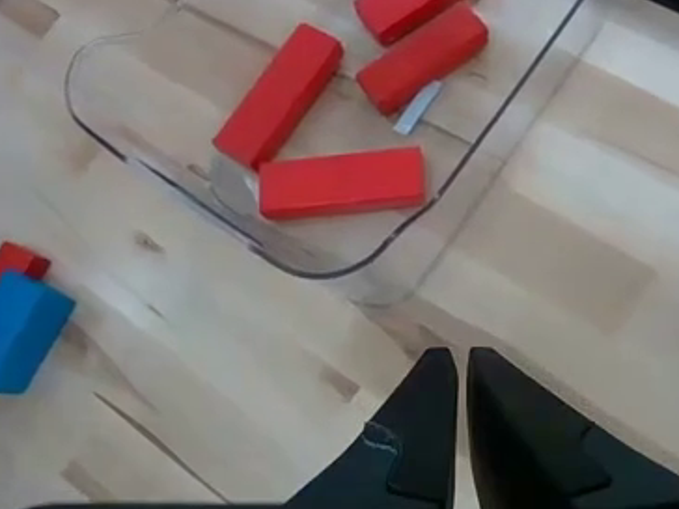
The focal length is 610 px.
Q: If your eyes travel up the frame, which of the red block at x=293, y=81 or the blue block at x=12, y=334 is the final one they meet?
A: the red block
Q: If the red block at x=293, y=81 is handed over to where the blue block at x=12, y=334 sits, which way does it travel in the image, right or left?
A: left
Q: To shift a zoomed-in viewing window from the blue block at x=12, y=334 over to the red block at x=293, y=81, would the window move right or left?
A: right
